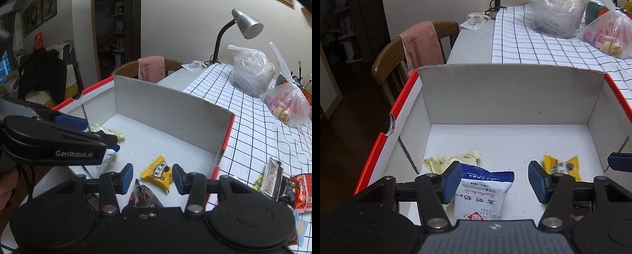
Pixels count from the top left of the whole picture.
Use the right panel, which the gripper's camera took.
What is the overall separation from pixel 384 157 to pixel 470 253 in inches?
6.07

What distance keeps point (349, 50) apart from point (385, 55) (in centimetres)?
258.5

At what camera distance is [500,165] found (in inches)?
10.63

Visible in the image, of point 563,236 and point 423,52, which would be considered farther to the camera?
point 423,52

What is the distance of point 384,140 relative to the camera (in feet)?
0.577

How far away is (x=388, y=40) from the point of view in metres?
2.470

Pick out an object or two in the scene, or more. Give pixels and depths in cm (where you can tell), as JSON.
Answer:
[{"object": "checked cloth", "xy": [550, 46], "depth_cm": 53.5}, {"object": "blue-and-white packet", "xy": [483, 192], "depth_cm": 19.5}, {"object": "white cardboard box", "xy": [510, 90], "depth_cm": 27.3}, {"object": "pale yellow packet", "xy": [452, 159]}]

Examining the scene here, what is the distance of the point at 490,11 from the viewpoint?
75.6 centimetres

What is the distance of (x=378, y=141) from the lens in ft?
0.552

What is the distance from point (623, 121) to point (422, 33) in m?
0.676

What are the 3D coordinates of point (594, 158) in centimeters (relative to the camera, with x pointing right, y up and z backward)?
(18.0, -5.0, -25.8)

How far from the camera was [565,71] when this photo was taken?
240mm

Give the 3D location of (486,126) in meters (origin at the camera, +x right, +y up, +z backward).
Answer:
(0.016, 0.000, -0.318)

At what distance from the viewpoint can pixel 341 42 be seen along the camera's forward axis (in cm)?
222.8

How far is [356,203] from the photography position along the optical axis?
0.221ft

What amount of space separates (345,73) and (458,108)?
264.0 cm

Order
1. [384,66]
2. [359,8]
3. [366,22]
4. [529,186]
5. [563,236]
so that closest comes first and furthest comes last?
[563,236] < [529,186] < [384,66] < [359,8] < [366,22]

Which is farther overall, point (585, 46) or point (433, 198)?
point (585, 46)
